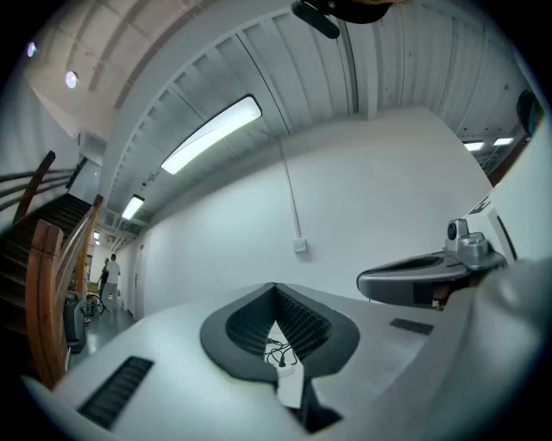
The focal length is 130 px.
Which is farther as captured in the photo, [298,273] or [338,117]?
[338,117]

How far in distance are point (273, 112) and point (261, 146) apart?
430 mm

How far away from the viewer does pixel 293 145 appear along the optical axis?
122.7cm

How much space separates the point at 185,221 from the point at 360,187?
2056 mm

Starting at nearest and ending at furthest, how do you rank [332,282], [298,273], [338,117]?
[332,282] → [298,273] → [338,117]

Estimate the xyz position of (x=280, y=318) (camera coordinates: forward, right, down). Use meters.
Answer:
(0.096, 0.003, 0.084)

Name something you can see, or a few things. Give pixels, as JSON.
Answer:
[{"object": "cord", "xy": [279, 351]}]

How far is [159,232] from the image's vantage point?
1.958m

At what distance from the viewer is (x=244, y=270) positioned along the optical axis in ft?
3.205

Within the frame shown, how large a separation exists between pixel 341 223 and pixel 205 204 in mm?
1503

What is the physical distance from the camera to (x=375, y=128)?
0.904 metres

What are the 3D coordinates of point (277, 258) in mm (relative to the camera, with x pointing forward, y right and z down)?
(898, 4, 272)

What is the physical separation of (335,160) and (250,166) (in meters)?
0.882

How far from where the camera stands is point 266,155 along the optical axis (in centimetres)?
134.0

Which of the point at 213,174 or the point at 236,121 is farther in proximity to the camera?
the point at 213,174

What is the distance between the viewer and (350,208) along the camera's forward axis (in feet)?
2.646

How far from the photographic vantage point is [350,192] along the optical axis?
0.838m

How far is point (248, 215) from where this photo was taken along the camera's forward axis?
1.140 meters
